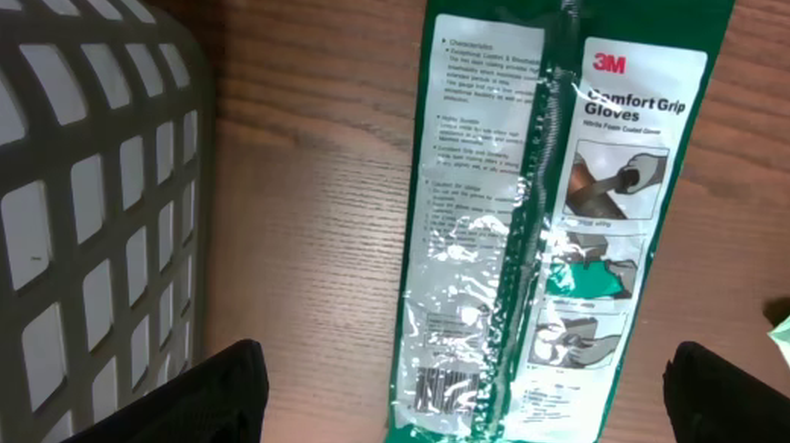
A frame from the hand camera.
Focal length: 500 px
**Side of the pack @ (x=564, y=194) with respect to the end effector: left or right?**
right

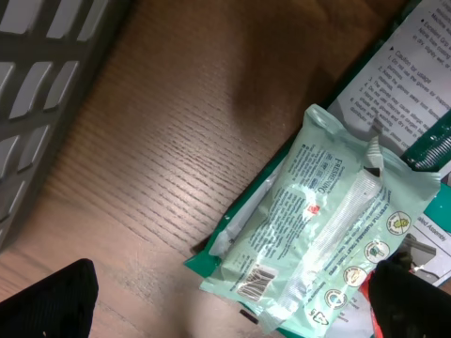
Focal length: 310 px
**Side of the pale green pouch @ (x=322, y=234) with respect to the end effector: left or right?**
right

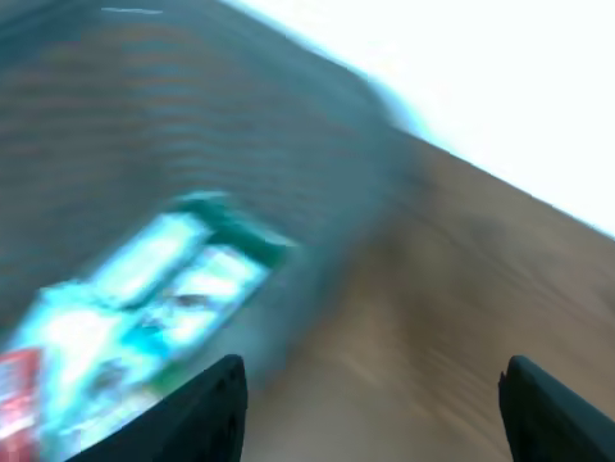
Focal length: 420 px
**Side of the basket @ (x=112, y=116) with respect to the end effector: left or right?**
left

